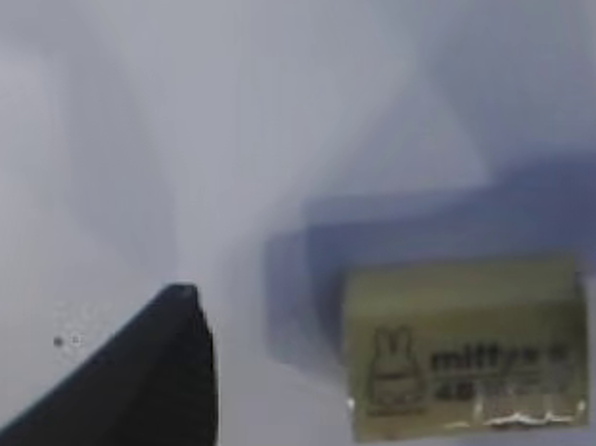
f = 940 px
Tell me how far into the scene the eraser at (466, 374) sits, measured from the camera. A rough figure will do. 125mm
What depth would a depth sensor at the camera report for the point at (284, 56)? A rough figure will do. 120mm
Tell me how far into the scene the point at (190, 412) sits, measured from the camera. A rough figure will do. 112mm
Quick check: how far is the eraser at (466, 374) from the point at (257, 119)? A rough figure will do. 43mm
